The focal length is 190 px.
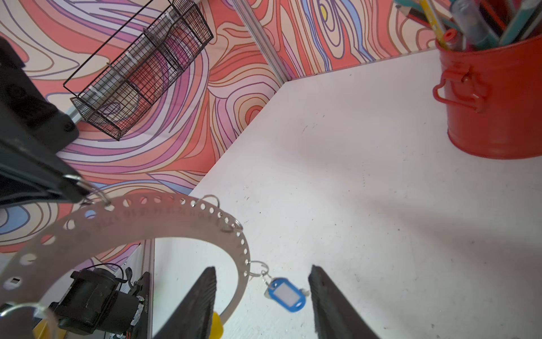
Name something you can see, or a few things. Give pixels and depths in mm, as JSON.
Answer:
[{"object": "table", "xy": [366, 234], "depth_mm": 225}]

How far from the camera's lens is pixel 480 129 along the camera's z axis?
0.18m

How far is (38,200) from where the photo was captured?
0.10 meters

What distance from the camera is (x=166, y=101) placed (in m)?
0.62

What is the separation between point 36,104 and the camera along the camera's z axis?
0.14 metres

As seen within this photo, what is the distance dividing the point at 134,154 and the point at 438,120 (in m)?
0.74

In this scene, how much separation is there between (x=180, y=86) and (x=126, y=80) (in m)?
0.20

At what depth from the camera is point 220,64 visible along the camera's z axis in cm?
66.6

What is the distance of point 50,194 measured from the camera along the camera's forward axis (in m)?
0.09

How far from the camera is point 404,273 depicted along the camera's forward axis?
0.18 meters

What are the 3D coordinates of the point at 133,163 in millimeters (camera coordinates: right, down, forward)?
(-412, -15, 619)

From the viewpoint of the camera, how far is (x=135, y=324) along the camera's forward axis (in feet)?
1.27

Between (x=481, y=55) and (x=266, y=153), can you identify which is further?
(x=266, y=153)

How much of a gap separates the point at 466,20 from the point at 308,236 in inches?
9.56

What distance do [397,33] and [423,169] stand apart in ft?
1.09

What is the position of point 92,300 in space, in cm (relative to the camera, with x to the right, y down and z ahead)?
(-30.1, 22.2, 34.0)

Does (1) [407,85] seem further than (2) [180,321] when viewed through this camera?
Yes

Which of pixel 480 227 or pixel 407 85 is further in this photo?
pixel 407 85
